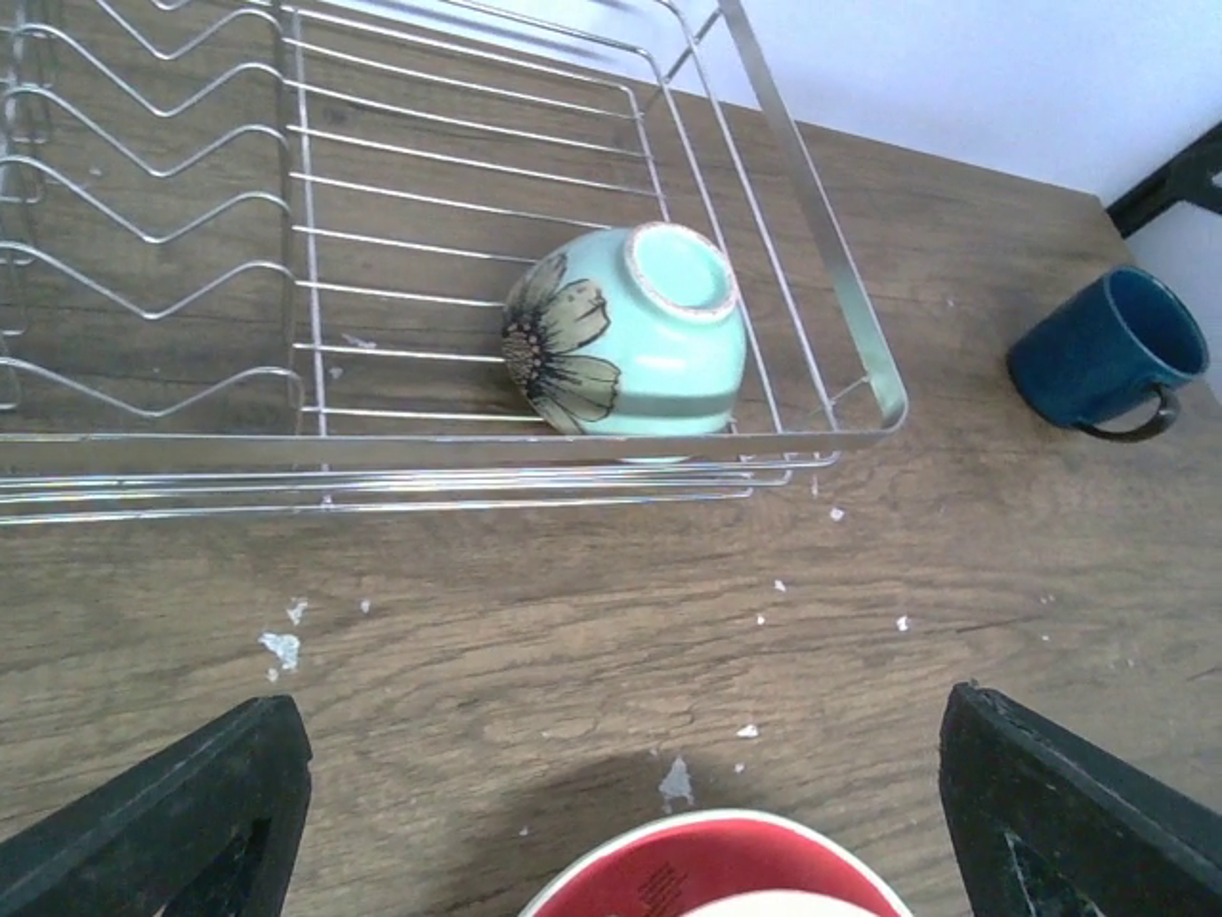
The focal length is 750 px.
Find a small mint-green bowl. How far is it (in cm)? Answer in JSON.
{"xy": [621, 333], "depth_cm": 30.4}
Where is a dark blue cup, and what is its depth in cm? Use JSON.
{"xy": [1121, 344], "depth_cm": 46.7}
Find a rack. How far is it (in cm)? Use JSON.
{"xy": [277, 209], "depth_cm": 35.4}
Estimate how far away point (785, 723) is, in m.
0.340
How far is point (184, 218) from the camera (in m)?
0.332
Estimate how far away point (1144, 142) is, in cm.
69.2
